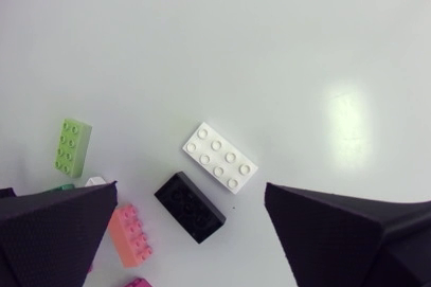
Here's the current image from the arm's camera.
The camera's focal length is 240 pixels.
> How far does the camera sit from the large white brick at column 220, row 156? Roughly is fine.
8 inches
